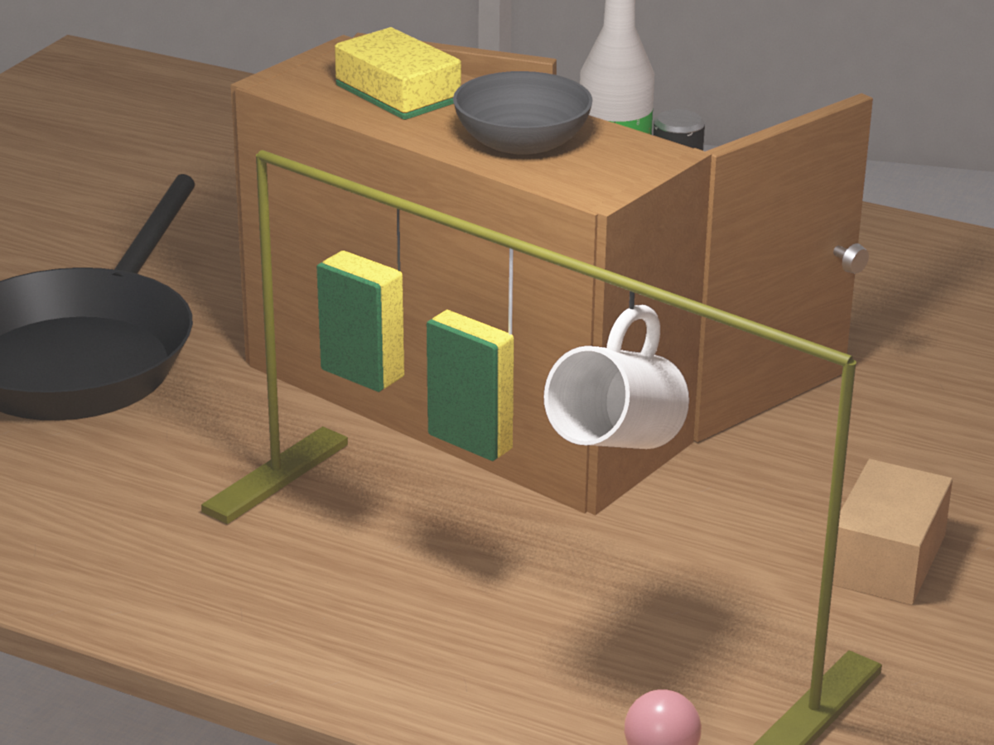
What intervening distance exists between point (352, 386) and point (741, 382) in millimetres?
357

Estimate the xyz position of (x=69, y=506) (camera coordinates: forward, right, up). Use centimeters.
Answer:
(195.7, -37.0, -11.6)

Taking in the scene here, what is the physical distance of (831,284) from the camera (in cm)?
208.7

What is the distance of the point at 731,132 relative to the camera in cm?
435.5

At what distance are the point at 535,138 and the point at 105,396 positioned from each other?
0.485 metres

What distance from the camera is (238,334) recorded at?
2217 mm

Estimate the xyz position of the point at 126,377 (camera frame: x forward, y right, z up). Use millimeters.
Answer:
(2138, -350, -4)

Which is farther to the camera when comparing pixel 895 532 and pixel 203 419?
pixel 203 419

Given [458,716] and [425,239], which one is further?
[425,239]

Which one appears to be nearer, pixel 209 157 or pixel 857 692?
pixel 857 692

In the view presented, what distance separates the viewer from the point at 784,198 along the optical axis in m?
1.989

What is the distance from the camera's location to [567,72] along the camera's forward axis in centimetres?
436.1

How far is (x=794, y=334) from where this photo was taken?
2.081m

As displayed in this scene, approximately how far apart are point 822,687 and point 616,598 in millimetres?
199

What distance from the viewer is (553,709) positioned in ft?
5.662

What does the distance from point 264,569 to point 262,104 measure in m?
0.420

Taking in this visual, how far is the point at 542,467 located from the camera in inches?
77.33

